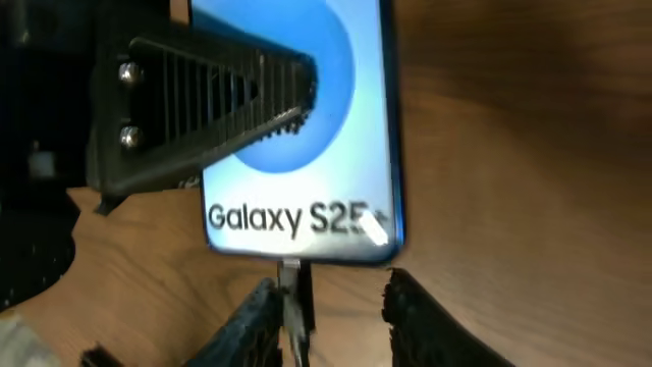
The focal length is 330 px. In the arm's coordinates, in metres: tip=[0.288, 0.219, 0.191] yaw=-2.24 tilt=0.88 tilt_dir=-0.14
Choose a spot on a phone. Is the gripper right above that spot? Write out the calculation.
Phone: at (302, 194)
Going straight down, the gripper lands at: (457, 291)
Gap right in the image: about 0.001 m
Gap up in the image: about 0.030 m
Image right, in the arm's axes = (cos(yaw), sin(yaw)) = (cos(-2.24), sin(-2.24)) = (-0.620, -0.784)
Image up, in the arm's axes = (-sin(yaw), cos(yaw)) = (0.784, -0.620)
Move = gap right * image right + gap up * image up = 0.001 * (-0.620, -0.784) + 0.030 * (0.784, -0.620) = (0.023, -0.019) m
Target = tip + move = (0.288, 0.219) + (0.023, -0.019) = (0.311, 0.200) m
Length of the move = sqrt(0.023^2 + (-0.019)^2) = 0.030 m
Lined up (within 0.02 m)? 0.030 >= 0.02, so no
